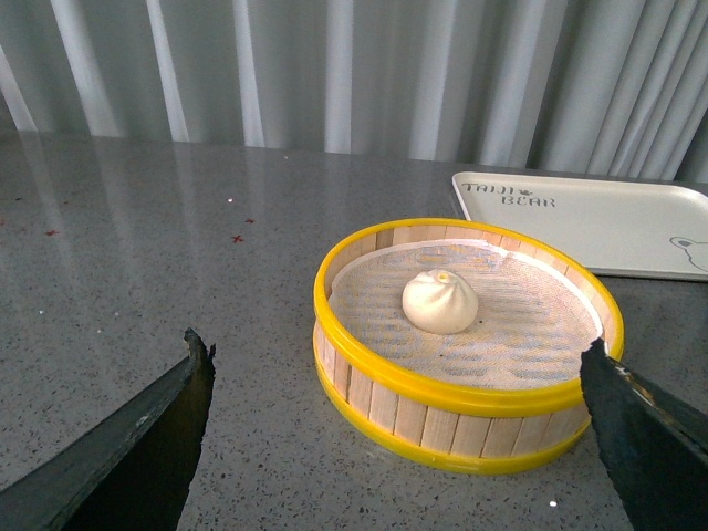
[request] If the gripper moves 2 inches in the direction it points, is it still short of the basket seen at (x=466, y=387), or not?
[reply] Yes.
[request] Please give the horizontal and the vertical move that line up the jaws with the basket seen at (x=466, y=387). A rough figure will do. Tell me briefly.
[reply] Shift it 2 inches to the right and 4 inches down.
